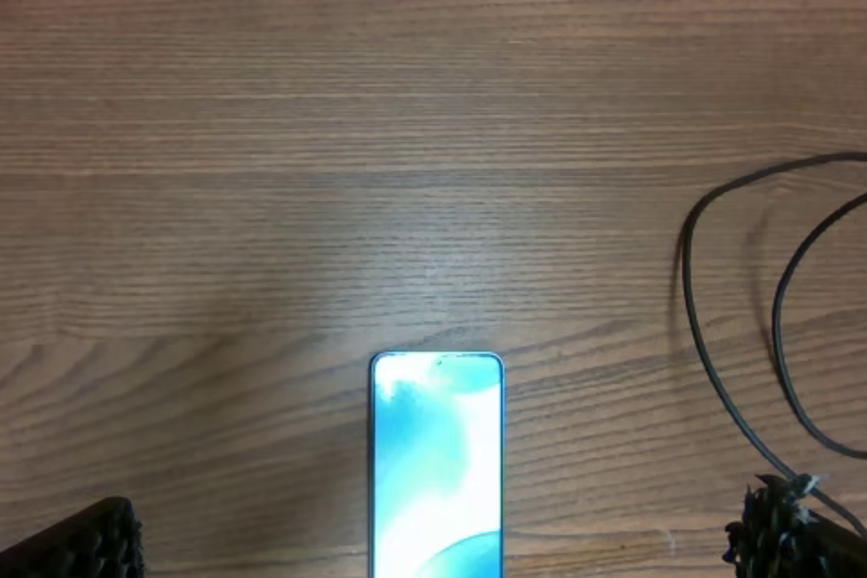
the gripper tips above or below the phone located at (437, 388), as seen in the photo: below
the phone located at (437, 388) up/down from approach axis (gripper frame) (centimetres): down by 10.5
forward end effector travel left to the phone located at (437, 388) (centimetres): 20.9
